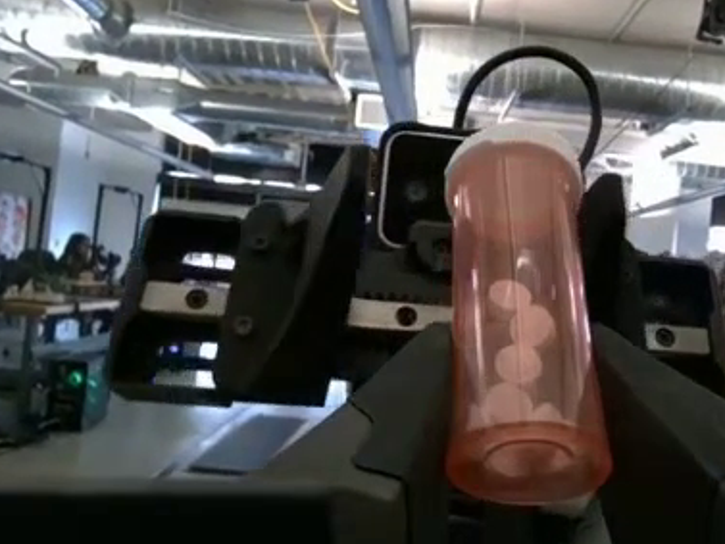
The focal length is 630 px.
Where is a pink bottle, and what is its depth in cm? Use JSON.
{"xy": [527, 441], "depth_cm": 8.2}
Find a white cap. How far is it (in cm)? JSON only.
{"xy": [514, 131], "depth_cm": 11.8}
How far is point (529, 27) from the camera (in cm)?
394.1
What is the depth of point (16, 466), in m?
3.289
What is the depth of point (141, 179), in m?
5.405
